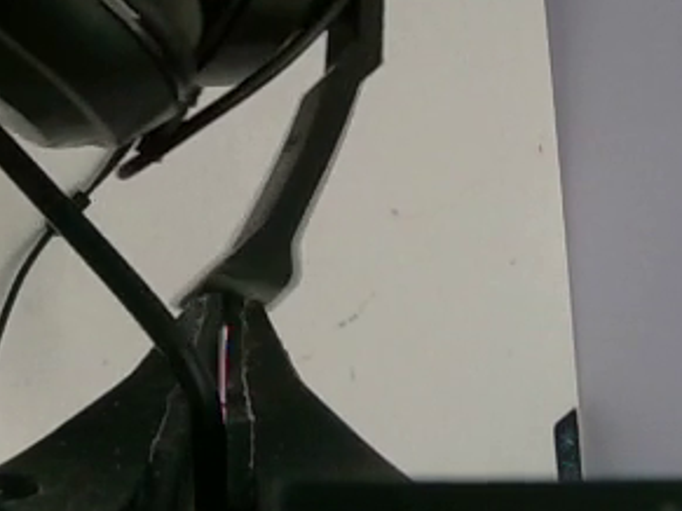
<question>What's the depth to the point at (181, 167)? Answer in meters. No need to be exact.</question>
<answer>0.43</answer>
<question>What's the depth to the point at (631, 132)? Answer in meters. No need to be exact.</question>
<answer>0.63</answer>
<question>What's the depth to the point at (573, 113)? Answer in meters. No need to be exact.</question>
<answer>0.66</answer>
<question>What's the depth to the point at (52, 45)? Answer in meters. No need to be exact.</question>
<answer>0.14</answer>
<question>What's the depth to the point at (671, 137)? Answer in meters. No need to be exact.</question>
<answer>0.61</answer>
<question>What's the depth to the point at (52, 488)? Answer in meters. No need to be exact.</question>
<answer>0.07</answer>
